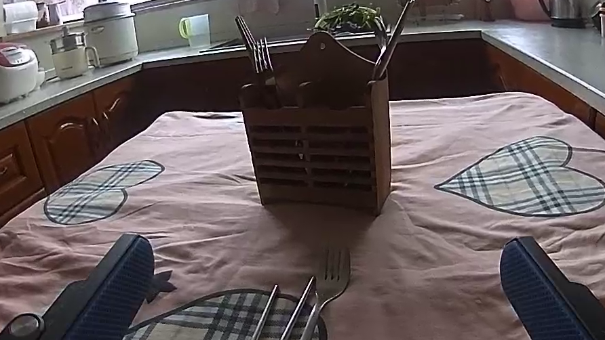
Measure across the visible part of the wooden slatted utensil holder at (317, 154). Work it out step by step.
True size ~ 19.0 cm
Edge pixels: (316, 34), (316, 203)
Size in pixels = 203 - 34 = 169 px
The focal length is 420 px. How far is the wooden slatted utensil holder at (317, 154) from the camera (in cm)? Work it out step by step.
Distance from the camera = focal length * true size / size in pixels = 420 * 19.0 / 169 = 47.2 cm
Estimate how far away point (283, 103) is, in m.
0.48
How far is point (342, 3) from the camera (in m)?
2.05
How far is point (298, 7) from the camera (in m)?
2.08
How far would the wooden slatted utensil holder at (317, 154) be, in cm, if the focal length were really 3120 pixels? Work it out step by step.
Distance from the camera = focal length * true size / size in pixels = 3120 * 19.0 / 169 = 350.8 cm
